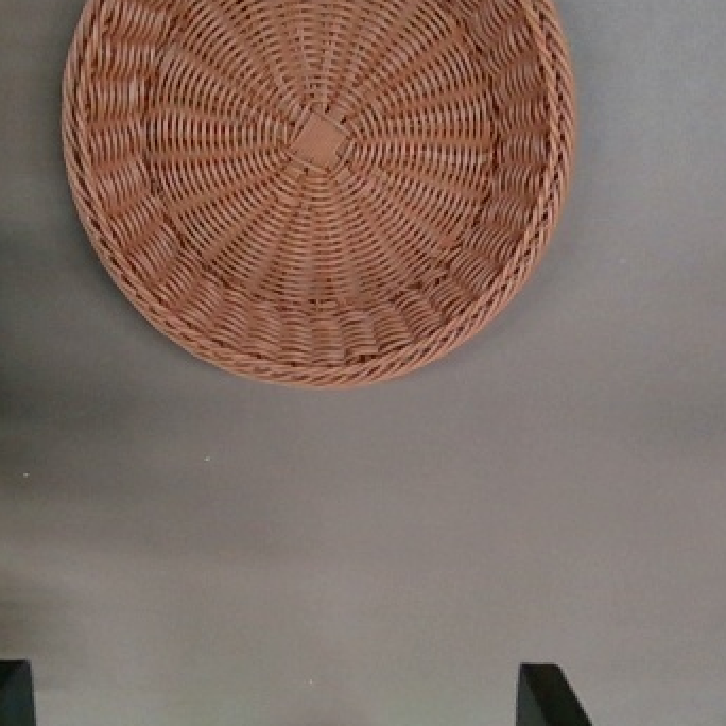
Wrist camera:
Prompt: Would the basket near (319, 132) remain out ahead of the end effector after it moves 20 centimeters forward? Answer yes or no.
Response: yes

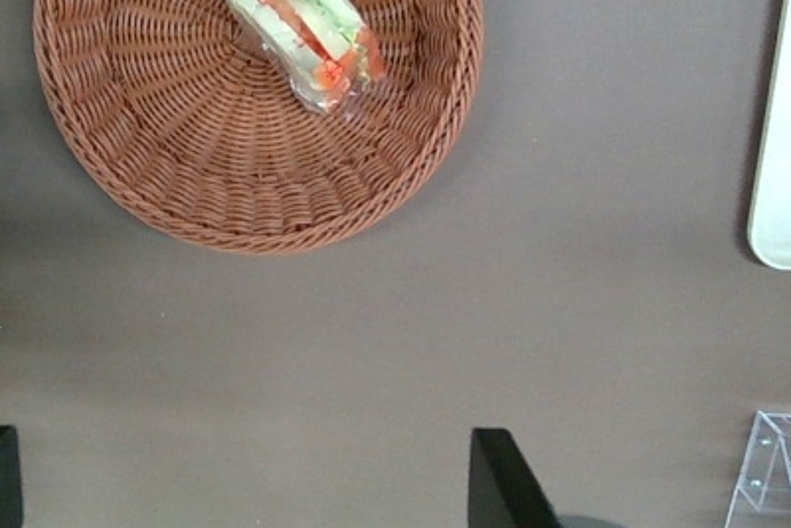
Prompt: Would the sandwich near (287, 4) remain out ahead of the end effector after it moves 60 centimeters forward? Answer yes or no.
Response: no

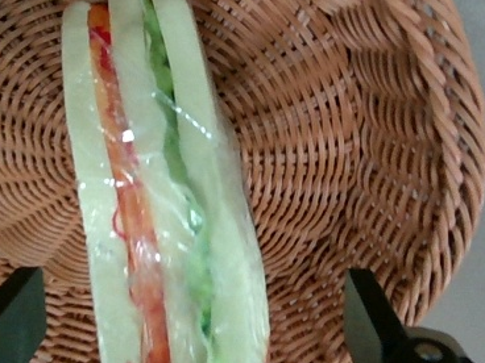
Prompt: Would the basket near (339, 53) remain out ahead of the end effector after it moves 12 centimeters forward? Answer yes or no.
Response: no

